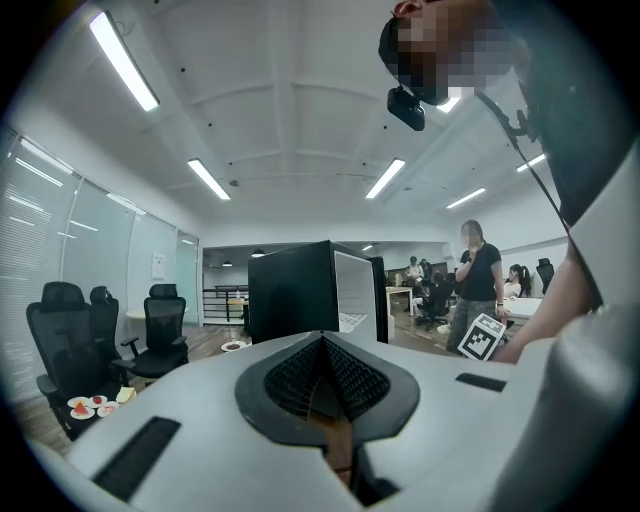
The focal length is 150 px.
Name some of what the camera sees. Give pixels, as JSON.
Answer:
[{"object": "person", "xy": [479, 281]}]

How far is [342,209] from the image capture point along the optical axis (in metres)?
4.027

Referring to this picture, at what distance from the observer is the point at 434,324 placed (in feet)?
8.183

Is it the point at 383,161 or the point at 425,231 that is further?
the point at 425,231

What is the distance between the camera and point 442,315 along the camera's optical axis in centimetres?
233.4

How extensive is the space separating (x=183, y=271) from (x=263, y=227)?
7.513 ft

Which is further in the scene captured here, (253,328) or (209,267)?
(209,267)

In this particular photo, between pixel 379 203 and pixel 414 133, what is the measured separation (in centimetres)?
221.1

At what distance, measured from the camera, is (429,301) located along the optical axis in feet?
8.051

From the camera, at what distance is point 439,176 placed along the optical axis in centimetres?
307.0

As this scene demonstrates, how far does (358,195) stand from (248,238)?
3.268 meters

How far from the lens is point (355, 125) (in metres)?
2.146

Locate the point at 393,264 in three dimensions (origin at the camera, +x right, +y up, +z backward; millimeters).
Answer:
(2245, -177, -4381)

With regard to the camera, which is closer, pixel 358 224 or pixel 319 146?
pixel 319 146

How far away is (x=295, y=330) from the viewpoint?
37.9 cm

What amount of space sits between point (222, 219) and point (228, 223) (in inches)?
9.15

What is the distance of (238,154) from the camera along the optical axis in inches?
101.66

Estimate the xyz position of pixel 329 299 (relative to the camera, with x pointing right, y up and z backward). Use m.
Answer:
(0.021, -0.093, -0.336)
